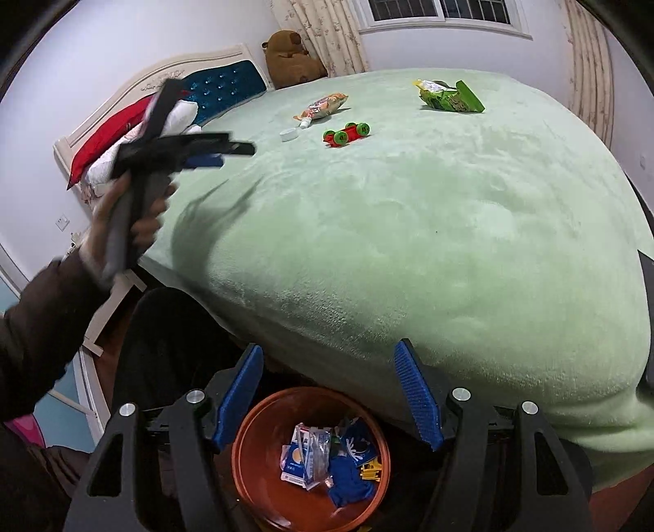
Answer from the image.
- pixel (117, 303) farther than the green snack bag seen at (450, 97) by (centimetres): 75.4
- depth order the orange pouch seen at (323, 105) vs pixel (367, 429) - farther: orange pouch seen at (323, 105)
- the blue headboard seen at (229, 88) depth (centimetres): 142.1
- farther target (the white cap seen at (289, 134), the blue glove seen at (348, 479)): white cap
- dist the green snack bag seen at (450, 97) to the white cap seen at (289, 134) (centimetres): 30.7
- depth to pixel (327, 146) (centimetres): 32.4
